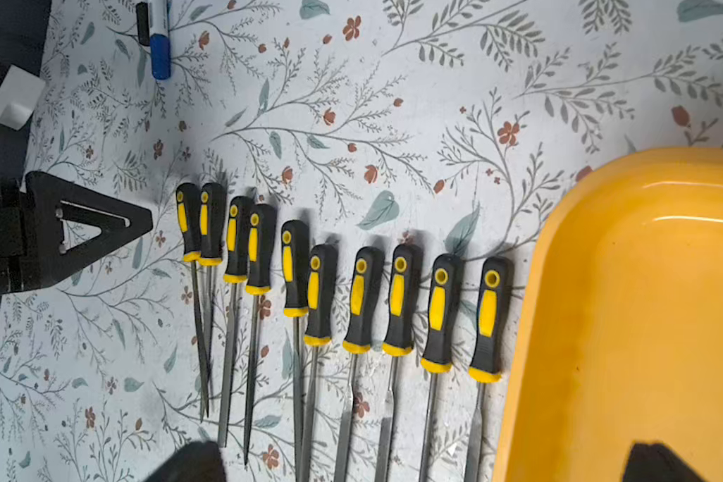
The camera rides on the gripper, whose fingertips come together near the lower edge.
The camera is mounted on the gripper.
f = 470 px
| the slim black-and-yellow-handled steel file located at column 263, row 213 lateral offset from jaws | Left by 124 mm. |
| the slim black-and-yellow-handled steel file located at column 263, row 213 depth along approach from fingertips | 243 mm. |
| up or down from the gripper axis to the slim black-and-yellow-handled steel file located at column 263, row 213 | Down. |
